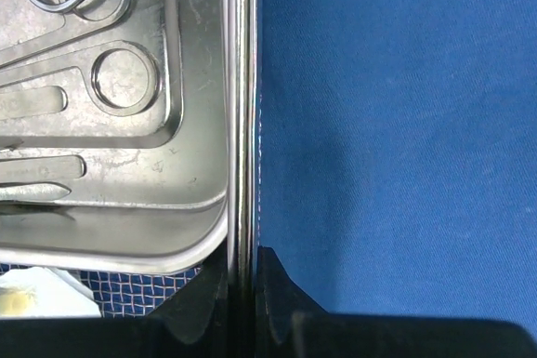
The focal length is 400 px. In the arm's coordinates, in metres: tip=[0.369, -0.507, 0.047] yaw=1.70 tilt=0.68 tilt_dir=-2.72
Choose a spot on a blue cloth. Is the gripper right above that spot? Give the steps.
Blue cloth: pixel (451, 134)
Going straight down, the gripper lands at: (244, 247)
Offset right in the picture: about 0.071 m
Offset up in the picture: about 0.043 m
Picture right, in the arm's axes = (cos(yaw), sin(yaw)) = (cos(1.70), sin(1.70)) = (-0.129, 0.992)
Picture up, in the arm's axes = (-sin(yaw), cos(yaw)) = (-0.992, -0.129)
Move = offset right * picture right + offset up * picture up = 0.071 * (-0.129, 0.992) + 0.043 * (-0.992, -0.129) = (-0.052, 0.065) m
Target = tip + move = (0.369, -0.507) + (-0.052, 0.065) = (0.317, -0.442) m
Distance to move = sqrt((-0.052)^2 + 0.065^2) = 0.083 m
Lined up (within 0.02 m)? 0.083 >= 0.02, so no
